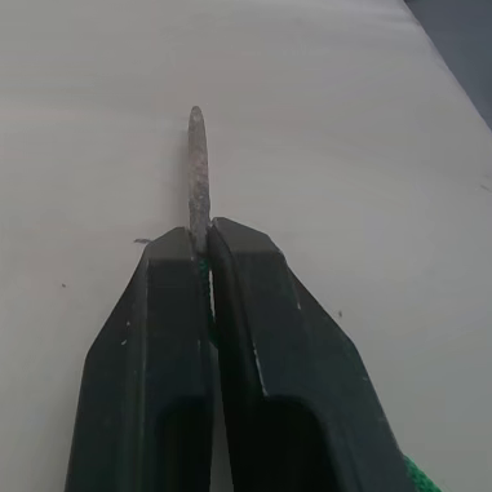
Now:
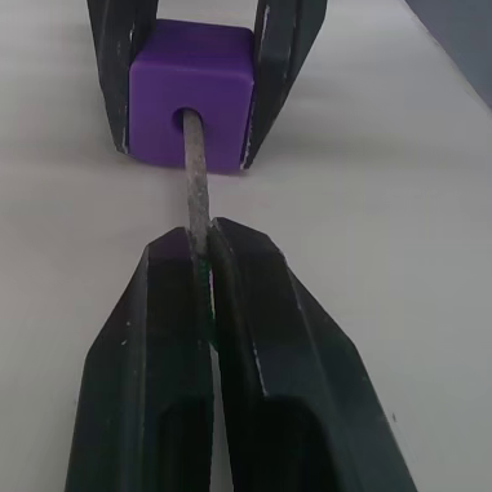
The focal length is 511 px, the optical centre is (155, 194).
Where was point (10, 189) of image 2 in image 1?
[16, 117]
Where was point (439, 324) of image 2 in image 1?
[389, 249]
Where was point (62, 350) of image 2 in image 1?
[56, 246]
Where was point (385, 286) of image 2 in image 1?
[345, 216]
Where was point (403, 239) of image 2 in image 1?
[366, 181]
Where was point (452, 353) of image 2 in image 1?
[397, 272]
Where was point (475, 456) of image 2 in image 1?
[406, 348]
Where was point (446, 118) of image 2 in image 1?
[418, 87]
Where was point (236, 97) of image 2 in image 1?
moved
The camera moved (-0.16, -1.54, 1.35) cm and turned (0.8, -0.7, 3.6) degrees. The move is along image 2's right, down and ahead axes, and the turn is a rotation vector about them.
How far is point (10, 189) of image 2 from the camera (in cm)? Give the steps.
In image 1: (16, 117)
Lens distortion: small
With the camera's turn undone = (16, 117) rotated by (-0.8, 0.7, -3.6) degrees = (19, 133)
Disparity in y = 133 - 189 = -56 px
Pixels from centre = 133 - 194 = -61 px
Depth = (focal length · move down - pixels from centre · move ahead) / disparity = (511 · (-1.54) - (-61) · 1.35) / (-56) = (-786.94 - (-82.35)) / (-56) = -704.59 / (-56) = 12.6 cm
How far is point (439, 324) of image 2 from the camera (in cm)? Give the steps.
In image 1: (389, 249)
Lens distortion: small
With the camera's turn undone = (389, 249) rotated by (-0.8, 0.7, -3.6) degrees = (400, 241)
Disparity in y = 241 - 324 = -83 px
Pixels from centre = 241 - 194 = 47 px
Depth = (focal length · move down - pixels from centre · move ahead) / disparity = (511 · (-1.54) - 47 · 1.35) / (-83) = (-786.94 - 63.45) / (-83) = -850.39 / (-83) = 10.2 cm
